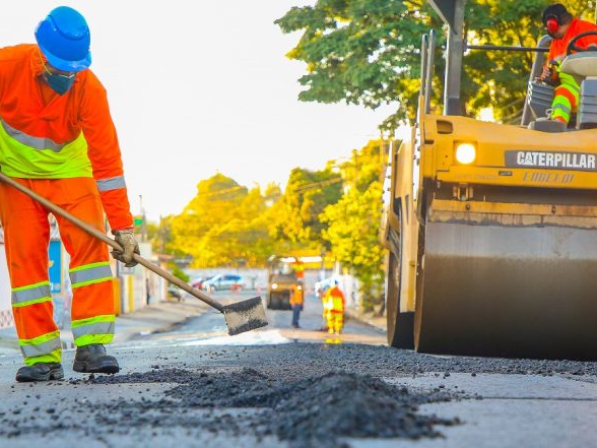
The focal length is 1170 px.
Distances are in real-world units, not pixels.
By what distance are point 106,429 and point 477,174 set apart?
4.53 meters

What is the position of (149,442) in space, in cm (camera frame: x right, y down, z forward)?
(-46, 68, 364)

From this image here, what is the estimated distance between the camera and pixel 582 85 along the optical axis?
8501 mm

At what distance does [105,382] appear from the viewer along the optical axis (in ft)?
19.1

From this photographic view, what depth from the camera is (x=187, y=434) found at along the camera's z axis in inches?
149

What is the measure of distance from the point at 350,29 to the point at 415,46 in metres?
2.10

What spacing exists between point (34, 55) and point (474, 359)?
3.66m

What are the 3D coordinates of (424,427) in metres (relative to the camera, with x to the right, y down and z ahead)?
(0.40, 0.65, 3.71)

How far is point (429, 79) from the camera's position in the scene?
31.7 feet

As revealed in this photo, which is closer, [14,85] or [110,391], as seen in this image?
[110,391]

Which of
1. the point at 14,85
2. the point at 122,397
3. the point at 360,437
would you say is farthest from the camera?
the point at 14,85

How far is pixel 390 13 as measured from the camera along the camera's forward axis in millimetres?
25341

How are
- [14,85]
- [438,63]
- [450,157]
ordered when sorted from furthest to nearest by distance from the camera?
[438,63] → [450,157] → [14,85]

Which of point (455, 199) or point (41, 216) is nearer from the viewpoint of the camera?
point (41, 216)

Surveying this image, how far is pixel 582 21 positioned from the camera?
9.10 meters

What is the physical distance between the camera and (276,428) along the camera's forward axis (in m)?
3.73

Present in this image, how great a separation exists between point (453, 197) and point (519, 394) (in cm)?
322

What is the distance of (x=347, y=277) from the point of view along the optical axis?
207 ft

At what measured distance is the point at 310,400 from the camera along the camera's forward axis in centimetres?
410

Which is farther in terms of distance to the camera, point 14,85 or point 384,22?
point 384,22

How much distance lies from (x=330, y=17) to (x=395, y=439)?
2461 cm

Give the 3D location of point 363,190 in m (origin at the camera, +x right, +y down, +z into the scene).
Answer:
(2.57, -1.32, 45.77)

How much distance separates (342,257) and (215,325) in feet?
22.8
